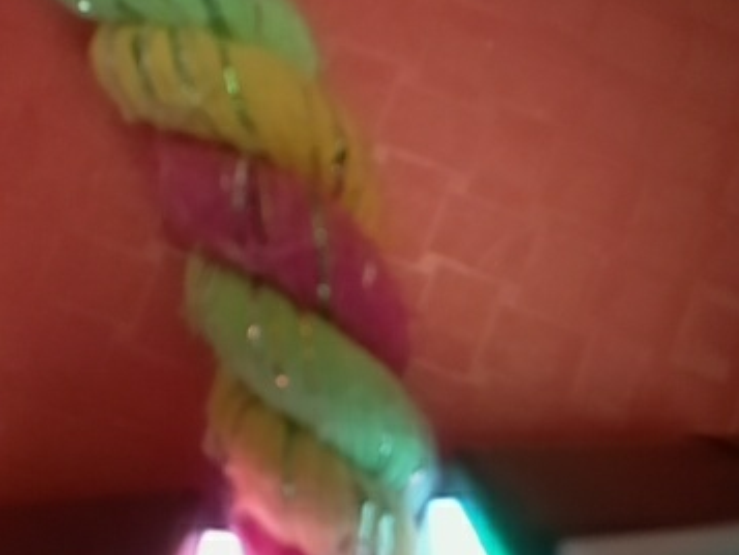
Tell me the distance from the viewpoint to point (257, 216).
[A] 41.4 centimeters [B] 22.0 centimeters [C] 11.7 centimeters [D] 6.2 centimeters
-> [D] 6.2 centimeters
Please tell me the depth of point (44, 145) as seen from the camera.
[A] 1.5 centimeters [B] 6.7 centimeters [C] 3.2 centimeters
-> [B] 6.7 centimeters
Could you tell me how far apart point (197, 77) and point (294, 491) really are?
[A] 1.7 centimeters [B] 3.8 centimeters [C] 5.8 centimeters [D] 2.5 centimeters
-> [B] 3.8 centimeters
Estimate, in the real 3D scene, the distance from point (257, 216) to point (226, 114). Give it in cm.
-> 1.0 centimeters
How far is point (226, 114) from me, looking through this camera?
[A] 3.4 centimeters [B] 6.2 centimeters
-> [B] 6.2 centimeters
How far off is point (263, 110) from point (44, 145)?
[A] 2.4 centimeters [B] 5.0 centimeters
-> [A] 2.4 centimeters
Quick one: depth of point (294, 491)?
[A] 10.6 centimeters [B] 3.5 centimeters [C] 6.0 centimeters
-> [C] 6.0 centimeters
